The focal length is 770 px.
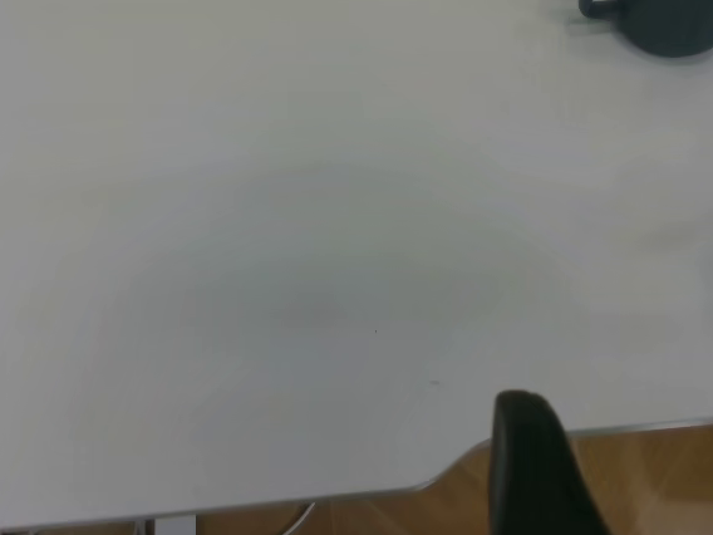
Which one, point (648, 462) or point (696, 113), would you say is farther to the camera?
point (648, 462)

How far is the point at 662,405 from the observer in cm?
47.0

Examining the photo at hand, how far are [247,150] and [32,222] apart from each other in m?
0.149

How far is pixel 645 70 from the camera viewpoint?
57.5cm

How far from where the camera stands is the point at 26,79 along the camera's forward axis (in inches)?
21.71

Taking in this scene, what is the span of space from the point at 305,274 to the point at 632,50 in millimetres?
305

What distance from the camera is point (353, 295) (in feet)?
1.615

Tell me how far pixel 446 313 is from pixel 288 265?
10.7 centimetres

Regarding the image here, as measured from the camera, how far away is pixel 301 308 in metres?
0.487

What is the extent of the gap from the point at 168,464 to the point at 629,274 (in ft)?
1.025

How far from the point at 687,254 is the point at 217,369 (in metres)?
0.315

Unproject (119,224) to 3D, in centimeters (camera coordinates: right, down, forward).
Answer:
(-15.5, -2.8, 50.7)

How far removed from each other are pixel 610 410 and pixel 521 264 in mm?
106

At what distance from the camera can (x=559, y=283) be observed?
0.501m

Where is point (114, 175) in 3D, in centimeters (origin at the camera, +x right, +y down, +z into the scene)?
(-16.3, -6.2, 52.2)

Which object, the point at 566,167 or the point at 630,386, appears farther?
the point at 566,167

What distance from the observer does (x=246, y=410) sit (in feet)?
1.506

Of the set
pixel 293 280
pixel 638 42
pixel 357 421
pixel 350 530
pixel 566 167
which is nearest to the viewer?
pixel 357 421

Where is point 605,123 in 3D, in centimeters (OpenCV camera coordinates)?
(17.8, -10.3, 55.4)

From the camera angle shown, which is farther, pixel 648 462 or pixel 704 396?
pixel 648 462

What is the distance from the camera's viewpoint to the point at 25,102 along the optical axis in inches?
21.41

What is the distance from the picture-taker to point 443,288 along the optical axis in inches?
19.55

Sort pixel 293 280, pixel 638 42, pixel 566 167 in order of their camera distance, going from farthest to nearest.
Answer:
pixel 638 42, pixel 566 167, pixel 293 280
